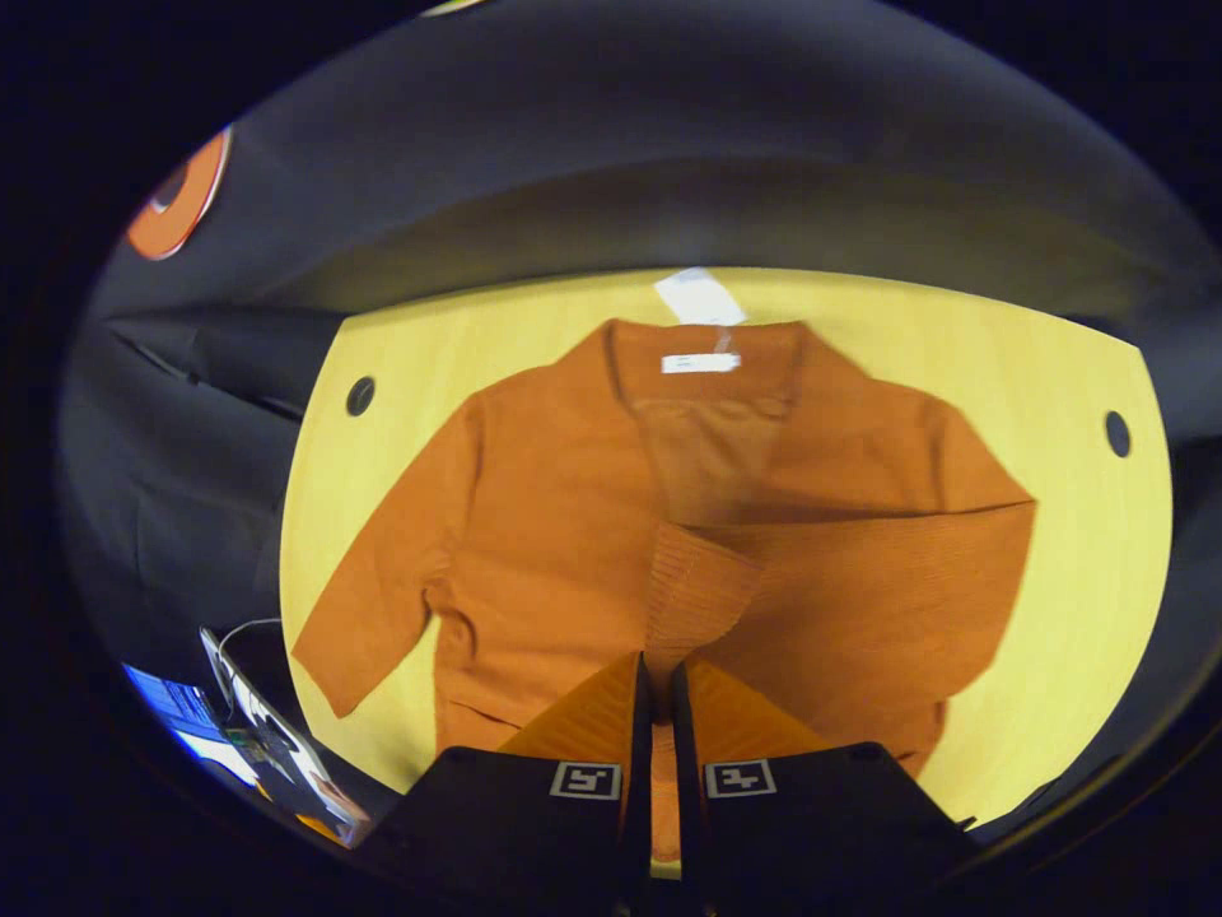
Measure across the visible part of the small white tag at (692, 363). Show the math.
Actual size ≈ 6.2 cm
Opposite edges: (662, 364), (739, 362)
Size in pixels = √((739 - 662)² + (364 - 362)²) = 77 px
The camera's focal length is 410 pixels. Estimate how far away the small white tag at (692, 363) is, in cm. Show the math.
Depth = focal length × actual size / size in pixels = 410 × 6.2 / 77 = 33.0 cm
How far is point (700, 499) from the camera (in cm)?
27.6
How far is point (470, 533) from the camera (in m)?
0.30
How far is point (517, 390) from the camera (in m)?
0.33
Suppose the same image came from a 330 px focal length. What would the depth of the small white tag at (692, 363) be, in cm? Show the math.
Depth = focal length × actual size / size in pixels = 330 × 6.2 / 77 = 26.6 cm
